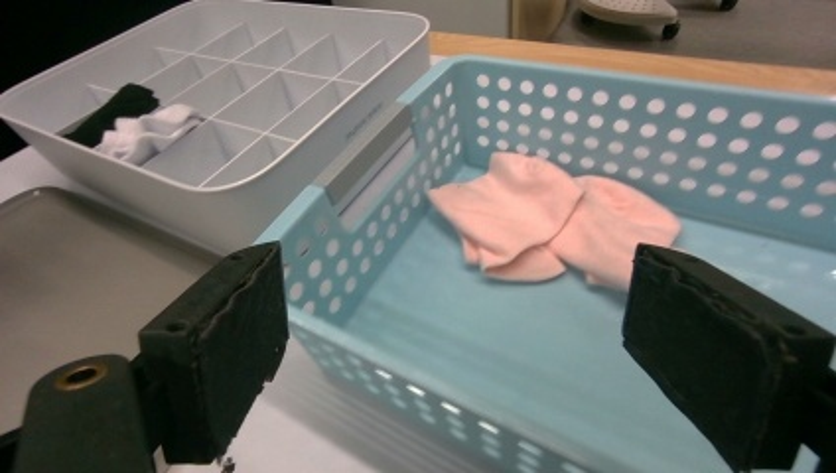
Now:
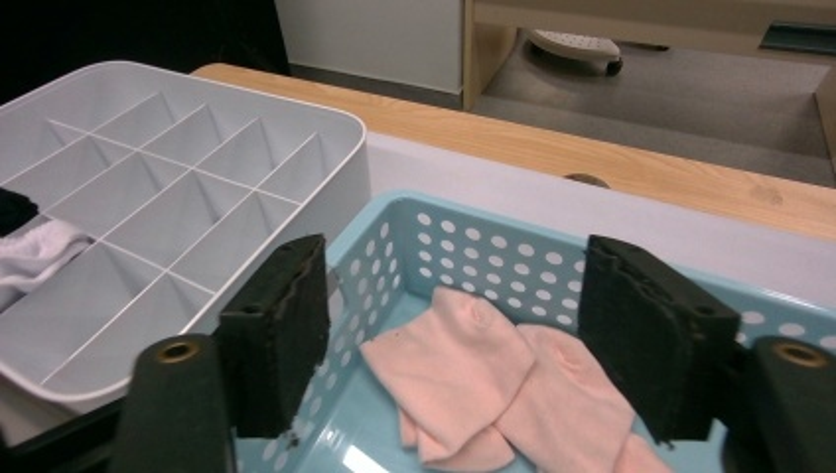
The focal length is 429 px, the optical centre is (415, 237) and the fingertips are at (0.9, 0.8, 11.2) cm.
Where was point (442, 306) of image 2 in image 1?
[498, 165]
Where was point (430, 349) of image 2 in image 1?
[489, 198]
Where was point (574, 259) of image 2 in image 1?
[620, 94]
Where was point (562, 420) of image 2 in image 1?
[608, 234]
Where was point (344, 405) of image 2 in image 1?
[413, 242]
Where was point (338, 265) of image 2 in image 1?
[412, 103]
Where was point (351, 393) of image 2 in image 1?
[420, 234]
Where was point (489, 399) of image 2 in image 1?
[543, 227]
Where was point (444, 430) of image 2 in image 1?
[502, 243]
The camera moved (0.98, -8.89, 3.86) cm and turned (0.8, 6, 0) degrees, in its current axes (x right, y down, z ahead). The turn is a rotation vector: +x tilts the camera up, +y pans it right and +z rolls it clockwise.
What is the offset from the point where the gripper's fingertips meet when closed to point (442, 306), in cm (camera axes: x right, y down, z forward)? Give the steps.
Match in image 1: (498, 165)
Lens distortion: small
With the camera's turn undone = (498, 165) rotated by (-0.8, -6, 0) degrees = (452, 172)
Parallax in y = 172 − 306 = -134 px
Pixels from centre = 172 − 237 = -65 px
Depth = (focal length × move down − pixels from centre × move ahead) ÷ parallax = (429 × (-8.89) − (-65) × 3.86) ÷ (-134) = (-3813.81 − (-250.9)) ÷ (-134) = -3562.91 ÷ (-134) = 26.6 cm
Right of the camera = (x − centre x) × depth ÷ focal length = (442 − 415) × 26.6 ÷ 429 = 1.7 cm
Down from the camera = (y − centre y) × depth ÷ focal length = (306 − 237) × 26.6 ÷ 429 = 4.3 cm
From the fingertips = (right, down, depth) − fingertips = (1.7, 4.3, 26.6) − (0.9, 0.8, 11.2) = (0.8, 3.5, 15.4) cm
If I closed now, would that point be between the fingertips? no
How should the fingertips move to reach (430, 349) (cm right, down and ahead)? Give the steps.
Match in image 1: (489, 198)
Lens distortion: small
With the camera's turn undone = (489, 198) rotated by (-0.8, -6, 0) degrees = (443, 204)
Parallax in y = 204 − 349 = -145 px
Pixels from centre = 204 − 237 = -33 px
Depth = (focal length × move down − pixels from centre × move ahead) ÷ parallax = (429 × (-8.89) − (-33) × 3.86) ÷ (-145) = (-3813.81 − (-127.38)) ÷ (-145) = -3686.43 ÷ (-145) = 25.4 cm
Right of the camera = (x − centre x) × depth ÷ focal length = (430 − 415) × 25.4 ÷ 429 = 0.9 cm
Down from the camera = (y − centre y) × depth ÷ focal length = (349 − 237) × 25.4 ÷ 429 = 6.6 cm
From the fingertips = (right, down, depth) − fingertips = (0.9, 6.6, 25.4) − (0.9, 0.8, 11.2) = (0.0, 5.8, 14.2) cm
If I closed now, would that point be between the fingertips? no
